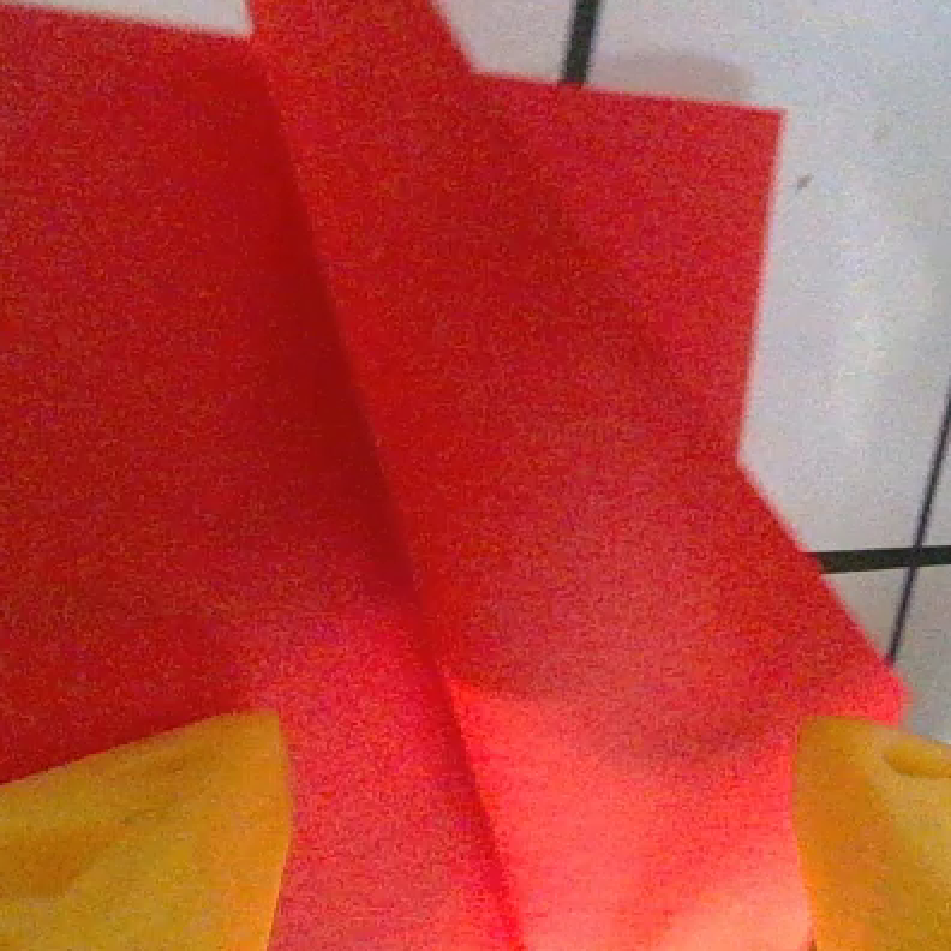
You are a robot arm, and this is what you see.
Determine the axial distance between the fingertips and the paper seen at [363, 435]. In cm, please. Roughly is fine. 2 centimetres
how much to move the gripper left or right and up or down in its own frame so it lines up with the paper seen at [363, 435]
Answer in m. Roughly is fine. left: 0.02 metres, up: 0.03 metres
